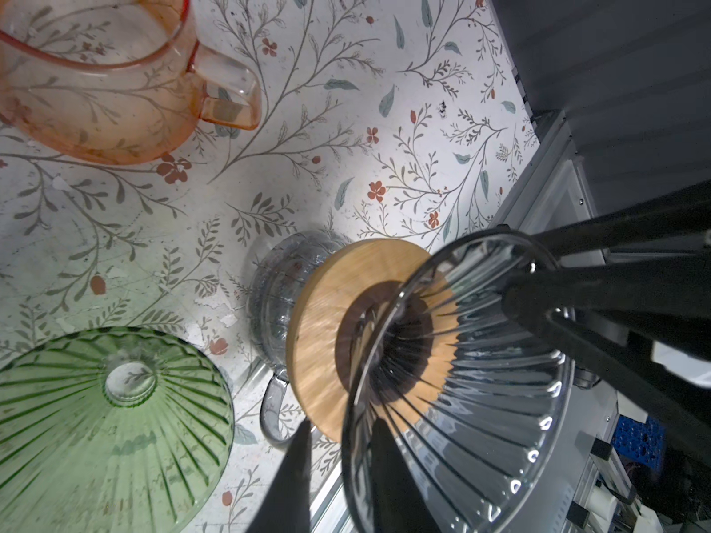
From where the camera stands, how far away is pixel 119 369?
0.18 metres

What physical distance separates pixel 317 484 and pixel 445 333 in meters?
0.20

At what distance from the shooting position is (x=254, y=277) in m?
0.22

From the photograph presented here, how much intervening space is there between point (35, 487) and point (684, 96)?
2.088ft

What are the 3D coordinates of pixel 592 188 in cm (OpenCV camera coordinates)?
(38.8, -12.0, 51.4)

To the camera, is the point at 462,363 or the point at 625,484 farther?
the point at 625,484

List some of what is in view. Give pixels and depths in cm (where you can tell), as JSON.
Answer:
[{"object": "clear dripper", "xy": [467, 369]}, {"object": "green dripper", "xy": [84, 415], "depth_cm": 15.3}, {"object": "ribbed glass jug", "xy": [274, 285]}, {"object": "wooden ring", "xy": [329, 300]}, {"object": "desk", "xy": [329, 116], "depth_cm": 24.6}, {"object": "orange jug", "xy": [89, 92]}]

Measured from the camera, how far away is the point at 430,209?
12.43 inches

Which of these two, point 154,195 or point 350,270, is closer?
point 350,270

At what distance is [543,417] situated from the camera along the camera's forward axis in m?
0.14

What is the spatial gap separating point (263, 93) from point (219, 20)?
0.05 meters

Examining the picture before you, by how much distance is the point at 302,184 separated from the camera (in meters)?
0.24

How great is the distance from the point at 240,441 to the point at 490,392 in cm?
18.2

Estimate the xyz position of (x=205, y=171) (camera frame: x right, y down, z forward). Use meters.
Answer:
(-0.102, -0.060, 0.198)

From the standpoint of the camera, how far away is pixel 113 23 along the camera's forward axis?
167mm

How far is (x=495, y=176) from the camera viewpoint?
1.218 ft

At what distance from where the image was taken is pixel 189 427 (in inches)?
6.15

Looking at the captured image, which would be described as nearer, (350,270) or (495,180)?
(350,270)
